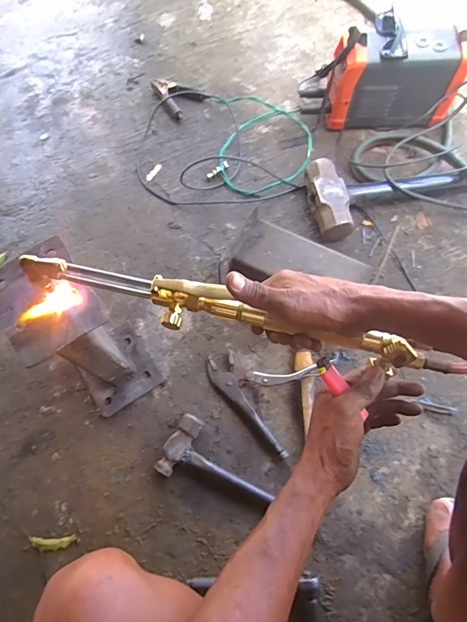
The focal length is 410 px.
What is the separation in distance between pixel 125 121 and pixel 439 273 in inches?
29.95

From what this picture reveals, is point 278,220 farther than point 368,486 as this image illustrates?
Yes

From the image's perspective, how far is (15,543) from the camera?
615 millimetres

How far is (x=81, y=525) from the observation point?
24.95 inches

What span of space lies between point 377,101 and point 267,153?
0.24 meters

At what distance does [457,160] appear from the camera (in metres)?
0.82

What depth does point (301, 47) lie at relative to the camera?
1.03 metres

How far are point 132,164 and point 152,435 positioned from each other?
60.0cm

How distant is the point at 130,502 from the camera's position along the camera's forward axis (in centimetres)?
64.5

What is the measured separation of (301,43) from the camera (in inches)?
40.42

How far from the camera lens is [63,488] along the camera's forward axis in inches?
25.98

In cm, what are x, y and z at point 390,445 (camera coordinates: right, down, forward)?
(24.9, 21.6, 66.3)

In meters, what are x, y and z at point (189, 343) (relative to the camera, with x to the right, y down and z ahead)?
(-0.083, 0.062, 0.755)

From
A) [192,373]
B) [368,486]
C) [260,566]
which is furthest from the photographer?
[192,373]

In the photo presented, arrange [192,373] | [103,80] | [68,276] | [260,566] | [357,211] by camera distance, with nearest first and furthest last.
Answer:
[260,566] → [68,276] → [192,373] → [357,211] → [103,80]

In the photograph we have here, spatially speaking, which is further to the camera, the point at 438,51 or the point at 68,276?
the point at 438,51

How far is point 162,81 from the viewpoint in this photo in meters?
0.97

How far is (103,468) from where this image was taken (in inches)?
25.95

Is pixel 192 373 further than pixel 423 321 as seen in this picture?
Yes

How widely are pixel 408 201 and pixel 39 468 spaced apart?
0.85m

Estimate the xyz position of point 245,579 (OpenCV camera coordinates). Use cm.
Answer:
(1.0, 21.9, 32.6)

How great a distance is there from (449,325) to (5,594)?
0.72 m

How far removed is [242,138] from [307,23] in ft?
1.24
